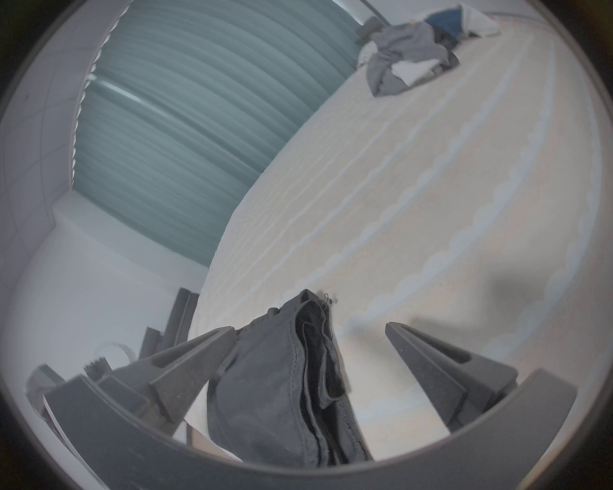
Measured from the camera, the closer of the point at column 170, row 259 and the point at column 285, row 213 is the point at column 285, row 213.
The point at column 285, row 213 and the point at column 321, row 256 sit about 20.0 cm from each other.
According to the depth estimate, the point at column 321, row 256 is 21.7 cm from the camera.
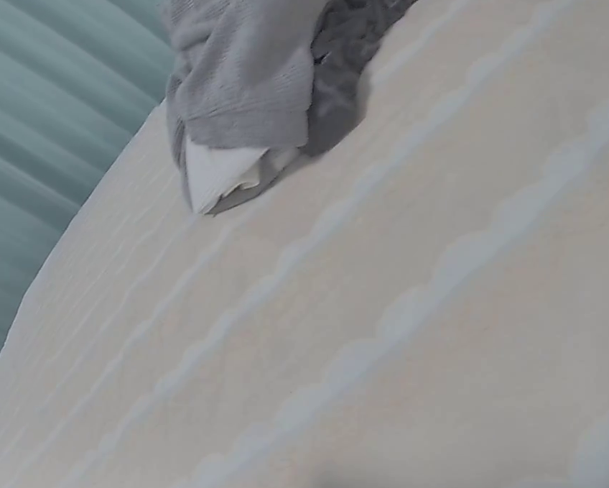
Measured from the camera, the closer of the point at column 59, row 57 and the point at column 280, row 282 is the point at column 280, row 282.
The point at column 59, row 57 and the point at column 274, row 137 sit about 143.9 cm from each other.
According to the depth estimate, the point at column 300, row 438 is 13.3 cm from the camera.
